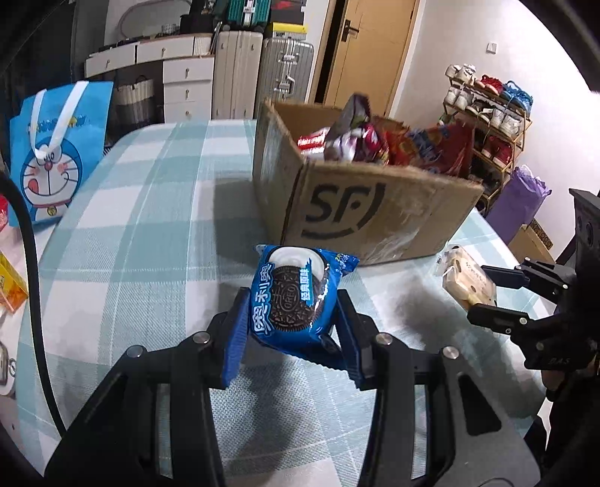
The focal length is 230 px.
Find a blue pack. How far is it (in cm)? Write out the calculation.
Location: (296, 281)
Edge pixels: (251, 297), (333, 309)
Apparent span = √((333 − 251)² + (309 − 297)²) = 83 px
Real span ≈ 3.7 cm
Distance from the camera = focal length × real span ÷ apparent span = 230 × 3.7 ÷ 83 = 10.3 cm
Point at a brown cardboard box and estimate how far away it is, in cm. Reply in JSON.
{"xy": [375, 214], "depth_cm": 17.9}
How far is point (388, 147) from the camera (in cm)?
21.2
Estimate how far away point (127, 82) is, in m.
1.299
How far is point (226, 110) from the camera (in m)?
1.607
